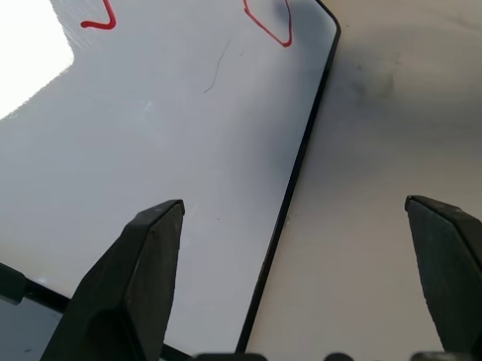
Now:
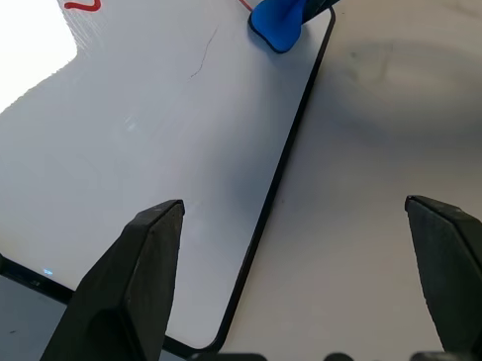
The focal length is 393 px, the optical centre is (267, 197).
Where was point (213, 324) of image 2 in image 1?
[231, 340]
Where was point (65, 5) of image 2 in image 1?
[82, 24]
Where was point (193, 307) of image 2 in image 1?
[212, 323]
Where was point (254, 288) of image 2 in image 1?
[271, 302]
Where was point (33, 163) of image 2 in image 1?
[53, 181]
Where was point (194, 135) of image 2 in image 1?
[209, 149]
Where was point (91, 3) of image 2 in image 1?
[107, 21]
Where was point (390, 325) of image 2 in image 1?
[408, 338]
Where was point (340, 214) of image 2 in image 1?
[354, 226]
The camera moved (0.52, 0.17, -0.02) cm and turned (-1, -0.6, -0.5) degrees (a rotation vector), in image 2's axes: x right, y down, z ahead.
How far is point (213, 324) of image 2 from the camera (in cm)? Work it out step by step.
Match in image 1: (231, 340)
Lens distortion: small
With the camera's turn undone = (231, 340) rotated by (1, 0.6, 0.5) degrees = (234, 332)
Parallax in x = 234 - 213 = 21 px
Pixels from centre = 234 - 267 = -33 px
Depth = (focal length · move right - pixels from centre · move ahead) / parallax = (393 · 0.52 - (-33) · (-0.02)) / 21 = (204.36 - 0.66) / 21 = 203.7 / 21 = 9.7 cm
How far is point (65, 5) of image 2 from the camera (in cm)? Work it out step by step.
Match in image 1: (82, 24)
Lens distortion: small
With the camera's turn undone = (82, 24) rotated by (1, 0.6, 0.5) degrees = (87, 15)
Parallax in x = 87 - 65 = 22 px
Pixels from centre = 87 - 267 = -180 px
Depth = (focal length · move right - pixels from centre · move ahead) / parallax = (393 · 0.52 - (-180) · (-0.02)) / 22 = (204.36 - 3.6) / 22 = 200.76 / 22 = 9.1 cm
